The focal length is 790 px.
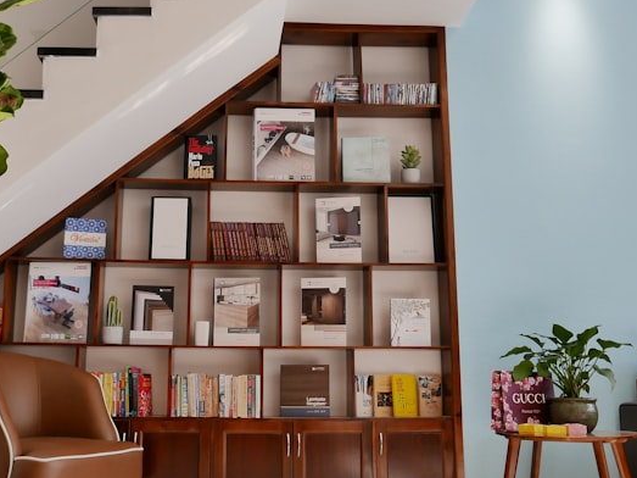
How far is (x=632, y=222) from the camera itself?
4.91m

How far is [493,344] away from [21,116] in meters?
2.89

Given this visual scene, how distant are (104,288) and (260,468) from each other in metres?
1.38

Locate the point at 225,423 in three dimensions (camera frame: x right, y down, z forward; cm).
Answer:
(-51, 102, 435)

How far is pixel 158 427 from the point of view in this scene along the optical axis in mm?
4304

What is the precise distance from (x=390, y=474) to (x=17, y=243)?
248 cm

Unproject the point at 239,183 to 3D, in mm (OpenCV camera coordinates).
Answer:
(-476, -332, 4688)

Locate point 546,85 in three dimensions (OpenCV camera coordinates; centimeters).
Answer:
(142, -96, 501)

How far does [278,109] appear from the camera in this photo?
4785mm

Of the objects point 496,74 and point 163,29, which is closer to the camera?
point 163,29

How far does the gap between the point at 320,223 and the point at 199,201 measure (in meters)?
0.76

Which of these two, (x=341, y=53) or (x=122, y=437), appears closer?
(x=122, y=437)

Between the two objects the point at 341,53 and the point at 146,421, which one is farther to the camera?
the point at 341,53

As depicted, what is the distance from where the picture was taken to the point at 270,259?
4.63 metres

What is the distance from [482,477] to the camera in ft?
14.8

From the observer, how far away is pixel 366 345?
4620 millimetres

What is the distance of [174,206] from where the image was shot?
4675 mm

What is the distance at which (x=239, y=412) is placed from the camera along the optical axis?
4427 millimetres

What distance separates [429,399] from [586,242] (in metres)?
1.35

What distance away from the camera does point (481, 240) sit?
479 cm

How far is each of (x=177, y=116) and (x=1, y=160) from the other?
234 cm
